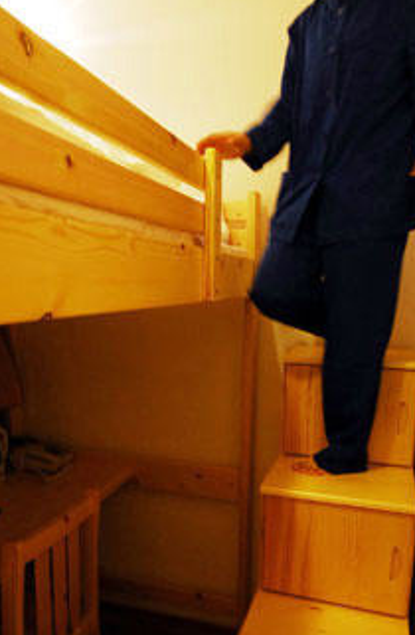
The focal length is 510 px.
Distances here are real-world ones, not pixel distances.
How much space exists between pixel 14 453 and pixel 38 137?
63.4 inches

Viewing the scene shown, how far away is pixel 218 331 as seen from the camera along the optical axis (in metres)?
2.07

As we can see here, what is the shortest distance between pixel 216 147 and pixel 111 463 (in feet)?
4.04

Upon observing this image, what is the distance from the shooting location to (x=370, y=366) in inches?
50.5

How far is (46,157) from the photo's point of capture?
0.69m

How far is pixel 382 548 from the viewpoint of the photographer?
120cm

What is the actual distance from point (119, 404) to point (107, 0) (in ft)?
5.16

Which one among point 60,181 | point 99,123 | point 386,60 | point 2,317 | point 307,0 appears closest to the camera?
point 2,317

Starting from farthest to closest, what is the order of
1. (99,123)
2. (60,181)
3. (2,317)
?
(99,123) > (60,181) > (2,317)

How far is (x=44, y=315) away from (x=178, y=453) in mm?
1545

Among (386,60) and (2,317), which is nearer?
(2,317)

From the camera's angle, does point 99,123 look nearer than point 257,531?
Yes

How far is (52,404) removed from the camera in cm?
227

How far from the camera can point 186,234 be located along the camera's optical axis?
1229mm

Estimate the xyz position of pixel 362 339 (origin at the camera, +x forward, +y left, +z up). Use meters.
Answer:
(1.28, -0.37, -0.06)

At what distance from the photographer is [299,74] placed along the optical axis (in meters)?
1.47

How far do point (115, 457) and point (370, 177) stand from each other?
1.47 metres

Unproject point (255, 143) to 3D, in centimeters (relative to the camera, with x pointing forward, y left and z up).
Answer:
(148, -12, 46)

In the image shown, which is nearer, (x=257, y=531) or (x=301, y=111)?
(x=301, y=111)

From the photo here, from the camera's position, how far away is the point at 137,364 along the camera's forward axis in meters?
2.15

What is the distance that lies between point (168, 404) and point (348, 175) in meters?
1.19

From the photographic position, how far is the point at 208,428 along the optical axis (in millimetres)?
2070

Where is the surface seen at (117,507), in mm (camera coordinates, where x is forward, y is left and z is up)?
(2187, 405, -853)
